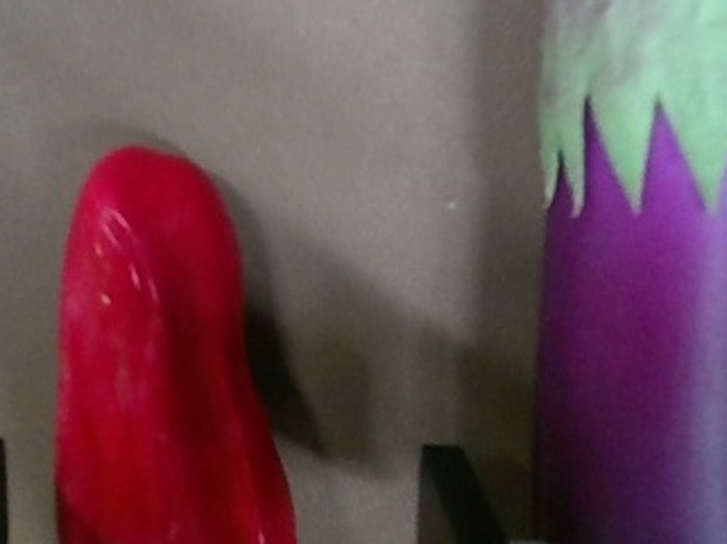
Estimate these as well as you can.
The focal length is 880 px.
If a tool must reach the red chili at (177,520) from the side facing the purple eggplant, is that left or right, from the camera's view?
right
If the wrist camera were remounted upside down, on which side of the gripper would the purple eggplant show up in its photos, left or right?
left
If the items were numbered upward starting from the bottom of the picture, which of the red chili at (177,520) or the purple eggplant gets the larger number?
the purple eggplant
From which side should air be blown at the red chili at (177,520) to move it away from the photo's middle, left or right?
right
